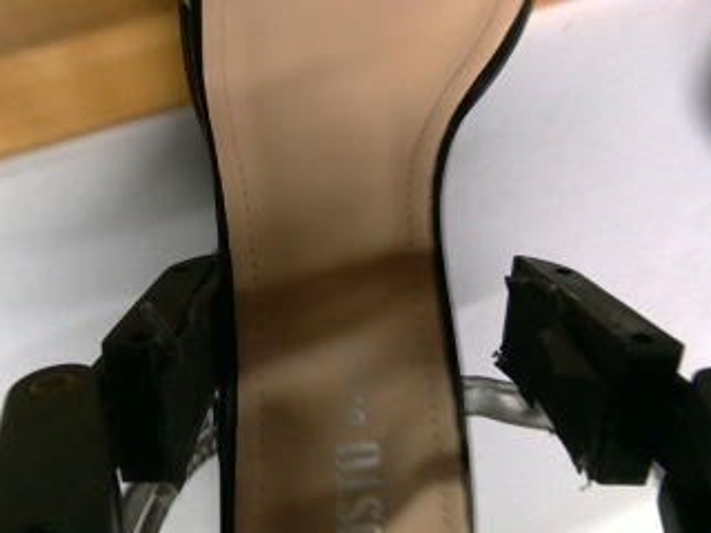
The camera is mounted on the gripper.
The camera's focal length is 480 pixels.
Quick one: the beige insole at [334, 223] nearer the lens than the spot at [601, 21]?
yes
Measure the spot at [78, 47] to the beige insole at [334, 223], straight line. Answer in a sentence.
It's about 76 millimeters.
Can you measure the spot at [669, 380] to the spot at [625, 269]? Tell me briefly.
Looks like 102 millimeters.
